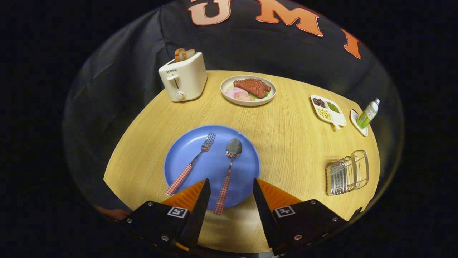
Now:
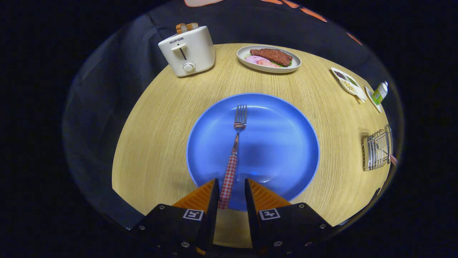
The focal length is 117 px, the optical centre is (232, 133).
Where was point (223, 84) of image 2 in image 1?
[203, 113]
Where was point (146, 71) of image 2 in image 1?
[150, 86]
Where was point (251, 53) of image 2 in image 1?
[233, 85]
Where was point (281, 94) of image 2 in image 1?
[246, 125]
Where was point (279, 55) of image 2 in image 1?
[257, 87]
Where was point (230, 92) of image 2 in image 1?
[206, 121]
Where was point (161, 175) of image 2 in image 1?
[146, 175]
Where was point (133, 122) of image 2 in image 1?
[132, 132]
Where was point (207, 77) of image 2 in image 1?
[193, 106]
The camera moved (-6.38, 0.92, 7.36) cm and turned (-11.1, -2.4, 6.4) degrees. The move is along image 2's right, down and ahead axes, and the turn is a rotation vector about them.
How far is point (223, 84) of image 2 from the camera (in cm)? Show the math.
Same point in image 1: (203, 113)
Lens distortion: too large to triangulate
Depth ≈ 25.9 cm
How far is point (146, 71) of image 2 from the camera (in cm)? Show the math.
Same point in image 1: (150, 86)
Lens distortion: too large to triangulate
Depth ≈ 48.2 cm
